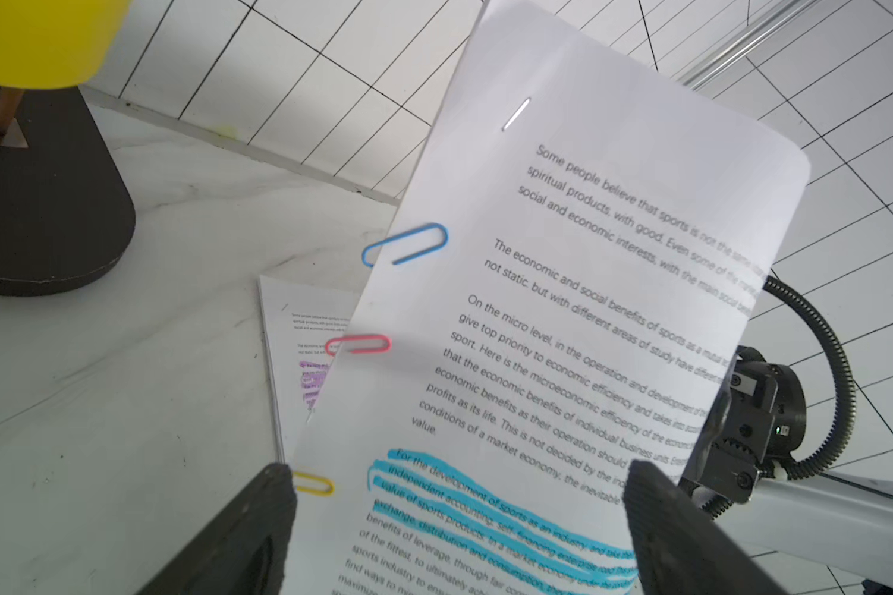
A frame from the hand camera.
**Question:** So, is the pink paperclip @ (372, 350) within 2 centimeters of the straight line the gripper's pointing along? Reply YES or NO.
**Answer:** NO

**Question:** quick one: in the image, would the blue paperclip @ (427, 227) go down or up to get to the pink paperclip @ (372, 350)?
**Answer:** down

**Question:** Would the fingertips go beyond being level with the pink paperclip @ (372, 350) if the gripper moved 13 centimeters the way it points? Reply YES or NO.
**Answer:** YES

